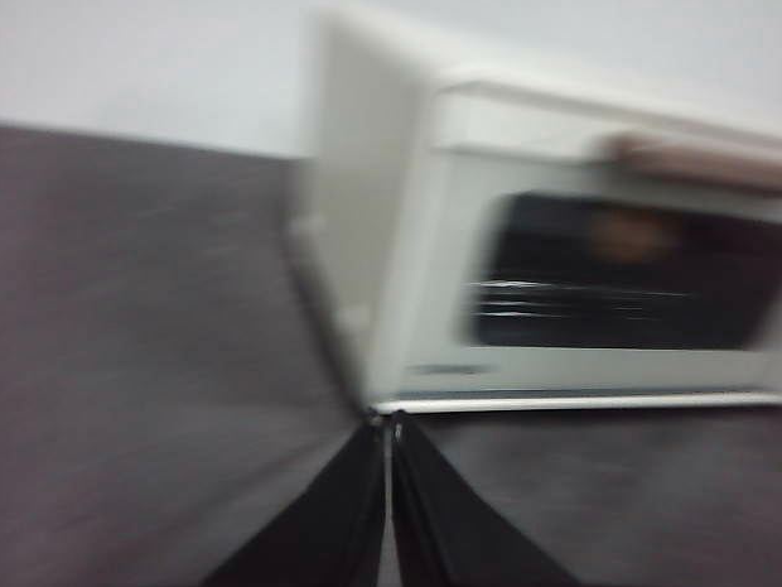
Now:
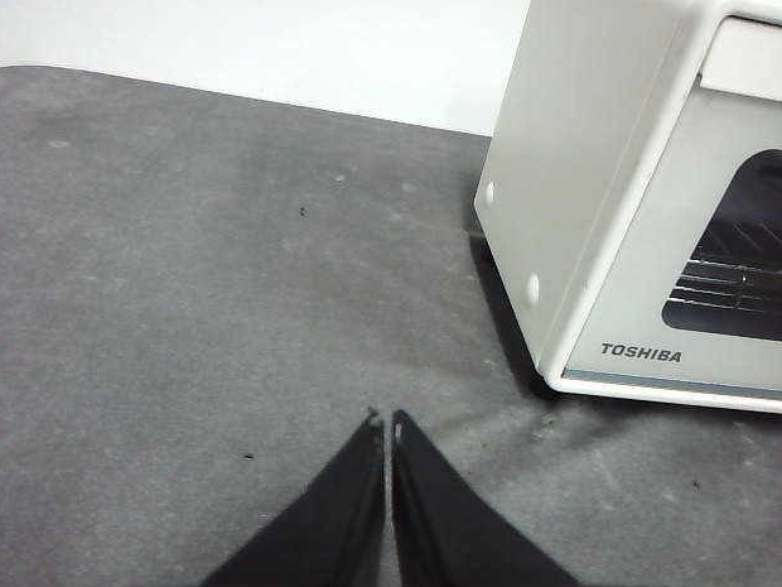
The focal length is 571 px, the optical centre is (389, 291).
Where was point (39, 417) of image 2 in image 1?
out of view
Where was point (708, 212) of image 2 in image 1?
[480, 245]
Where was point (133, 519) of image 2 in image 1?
out of view
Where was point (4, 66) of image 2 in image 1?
out of view
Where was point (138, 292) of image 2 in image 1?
out of view
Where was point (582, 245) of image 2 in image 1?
[383, 280]
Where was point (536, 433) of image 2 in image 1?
hidden
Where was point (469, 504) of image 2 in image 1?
on the gripper
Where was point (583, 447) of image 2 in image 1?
hidden
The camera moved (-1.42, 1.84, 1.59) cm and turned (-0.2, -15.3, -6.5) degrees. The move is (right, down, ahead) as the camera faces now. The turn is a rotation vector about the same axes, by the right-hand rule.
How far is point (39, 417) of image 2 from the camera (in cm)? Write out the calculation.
Match in image 1: out of view, so can't triangulate
Depth ≈ 25.3 cm
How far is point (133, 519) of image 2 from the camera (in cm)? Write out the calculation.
Match in image 1: out of view, so can't triangulate
Depth ≈ 22.1 cm
